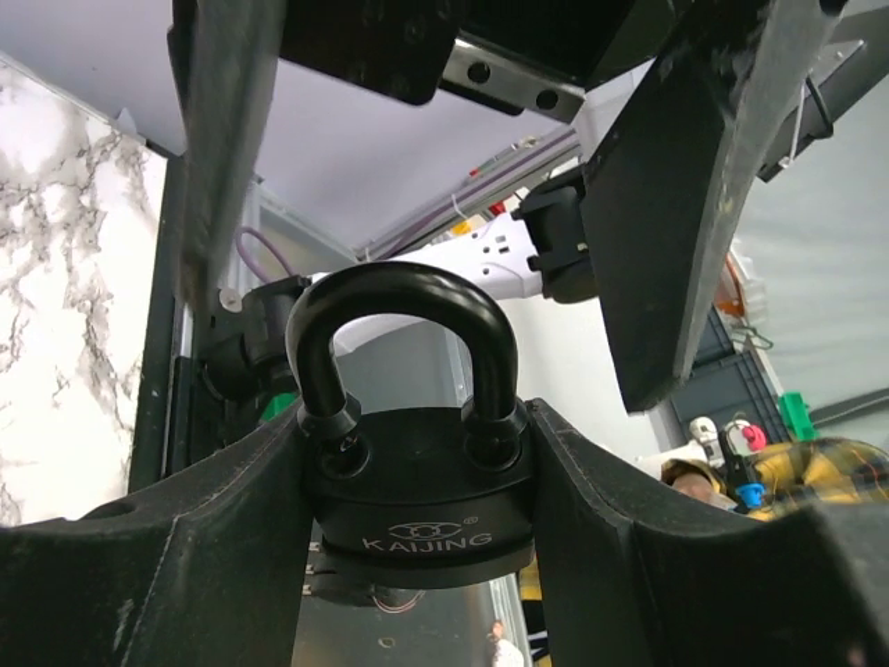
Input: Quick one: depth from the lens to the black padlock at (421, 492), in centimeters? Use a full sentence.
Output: Measured from the camera, the black padlock at (421, 492) is 11.3 cm away.
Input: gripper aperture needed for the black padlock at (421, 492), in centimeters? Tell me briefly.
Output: The black padlock at (421, 492) measures 4.8 cm across.
